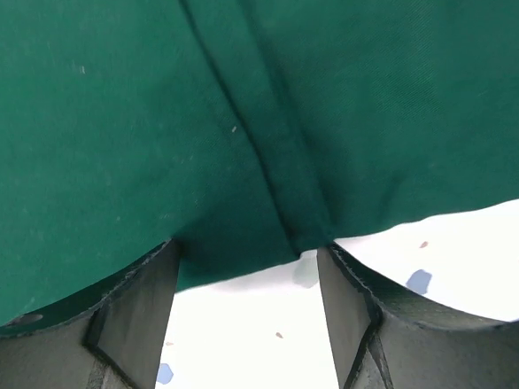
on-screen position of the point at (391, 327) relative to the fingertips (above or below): below
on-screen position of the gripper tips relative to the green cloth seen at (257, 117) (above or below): below
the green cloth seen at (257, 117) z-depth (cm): 13
